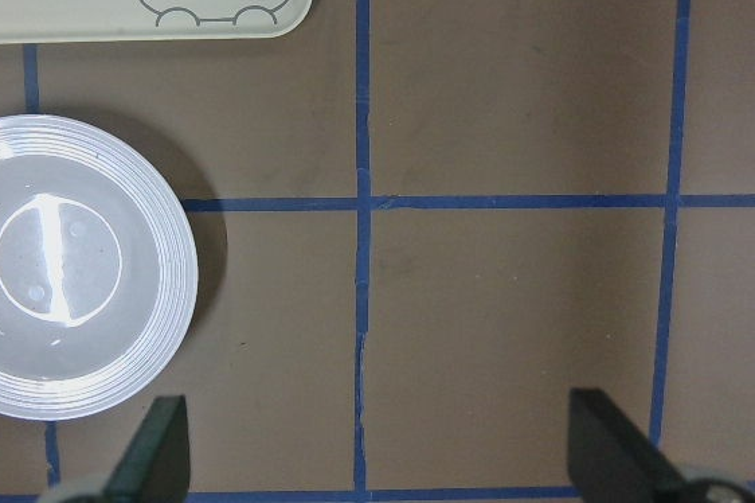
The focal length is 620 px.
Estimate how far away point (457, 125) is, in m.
0.467
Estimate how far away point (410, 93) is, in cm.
46.3
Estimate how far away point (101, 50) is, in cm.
45.4
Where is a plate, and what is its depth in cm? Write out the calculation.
Location: (46, 254)
Opposite edges: (46, 116), (46, 418)
Apparent size = 418 − 116 = 302 px
True size ≈ 22.3 cm
Distance from the camera = focal length × true size / apparent size = 620 × 22.3 / 302 = 45.8 cm
